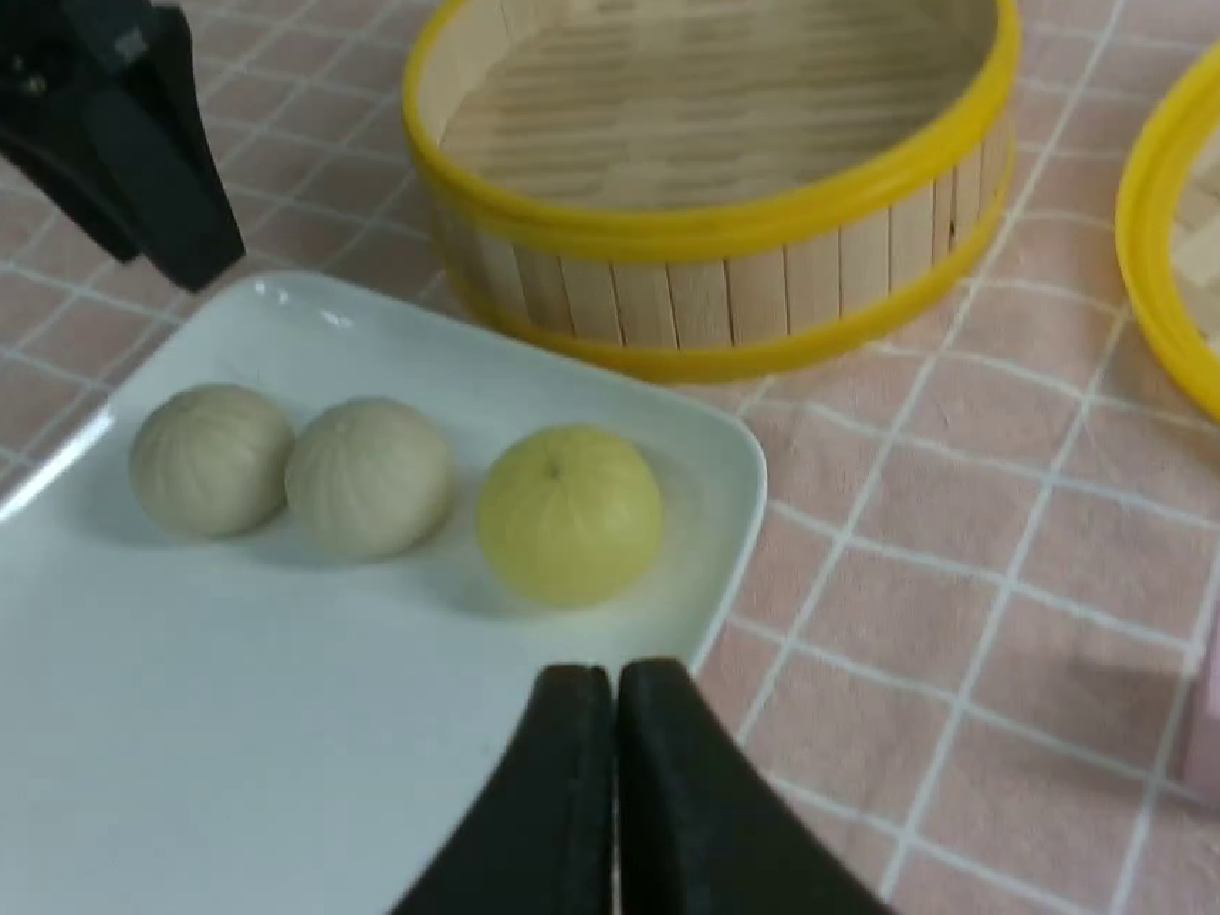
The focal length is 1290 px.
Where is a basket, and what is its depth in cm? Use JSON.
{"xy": [707, 85], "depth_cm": 53.1}
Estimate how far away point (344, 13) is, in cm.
69.4
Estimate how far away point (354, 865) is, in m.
0.334
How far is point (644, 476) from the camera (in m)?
0.374
